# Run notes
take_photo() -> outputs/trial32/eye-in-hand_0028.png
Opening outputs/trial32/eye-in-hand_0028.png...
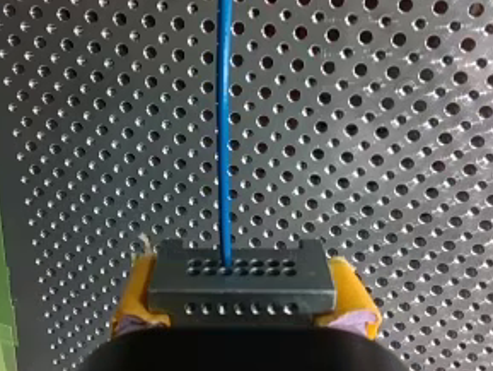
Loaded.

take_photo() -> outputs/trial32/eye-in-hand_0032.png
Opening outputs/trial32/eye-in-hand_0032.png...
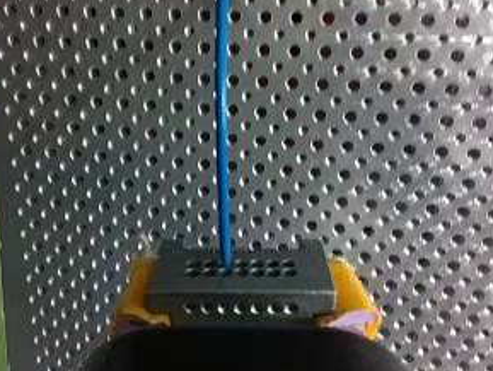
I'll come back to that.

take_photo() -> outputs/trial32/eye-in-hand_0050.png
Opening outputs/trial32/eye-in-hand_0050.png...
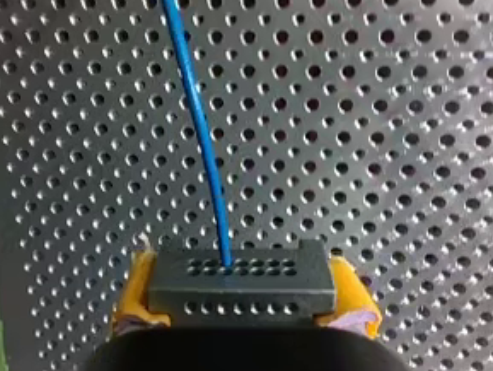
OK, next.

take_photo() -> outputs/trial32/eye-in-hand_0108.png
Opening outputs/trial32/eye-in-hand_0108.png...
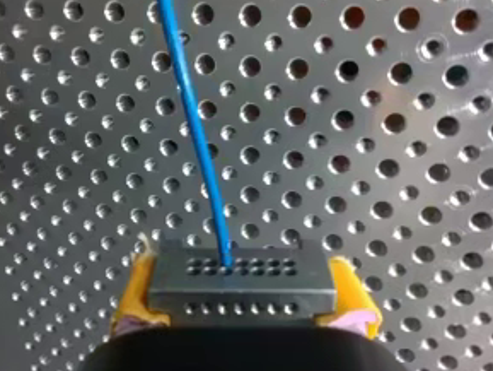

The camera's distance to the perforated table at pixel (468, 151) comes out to 212 mm.
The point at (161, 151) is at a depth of 246 mm.
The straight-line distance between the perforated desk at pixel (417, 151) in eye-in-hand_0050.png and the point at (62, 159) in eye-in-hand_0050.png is 236 mm.
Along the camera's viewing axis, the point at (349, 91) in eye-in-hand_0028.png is 340 mm out.
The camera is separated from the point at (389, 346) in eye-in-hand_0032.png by 394 mm.
